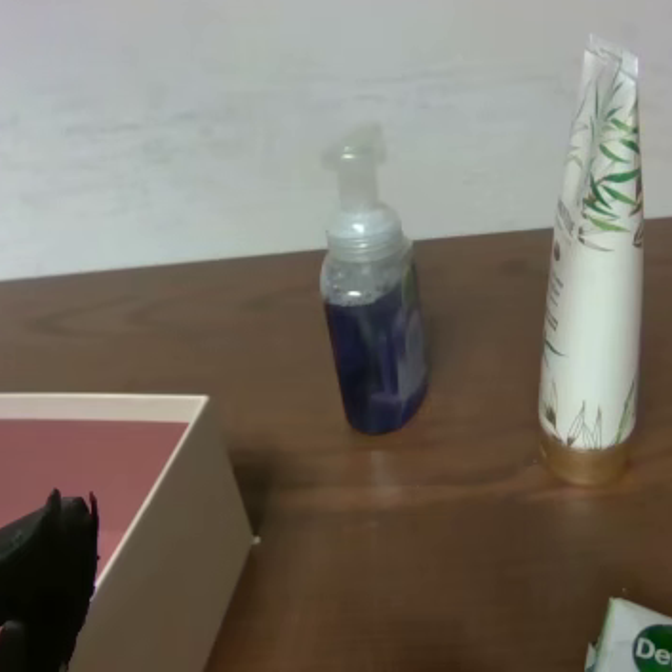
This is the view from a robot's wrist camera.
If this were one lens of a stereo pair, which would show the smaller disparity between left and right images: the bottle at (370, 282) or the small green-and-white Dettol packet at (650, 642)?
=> the bottle
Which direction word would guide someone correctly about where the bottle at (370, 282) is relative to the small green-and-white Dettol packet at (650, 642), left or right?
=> left
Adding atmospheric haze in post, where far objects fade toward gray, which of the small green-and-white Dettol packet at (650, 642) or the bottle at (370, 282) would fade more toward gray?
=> the bottle
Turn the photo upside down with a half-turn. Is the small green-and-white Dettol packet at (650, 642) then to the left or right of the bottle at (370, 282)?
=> left
